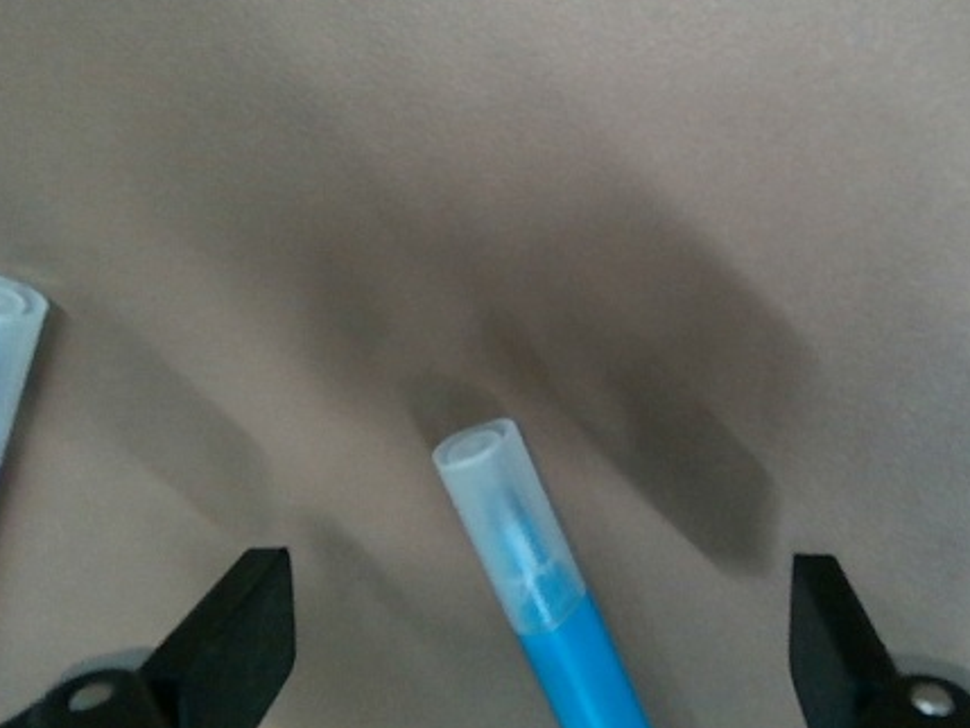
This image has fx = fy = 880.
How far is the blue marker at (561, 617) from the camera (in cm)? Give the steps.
Actual size ~ 1.4 cm
Edge pixels: (519, 637), (593, 603)
Apparent size = sqrt((593 - 519)**2 + (637 - 603)**2) = 81 px
Depth = focal length * actual size / apparent size = 880 * 1.4 / 81 = 15.2 cm
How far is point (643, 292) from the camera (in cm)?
14.7
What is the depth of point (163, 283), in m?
0.15
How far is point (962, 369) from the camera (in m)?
0.15
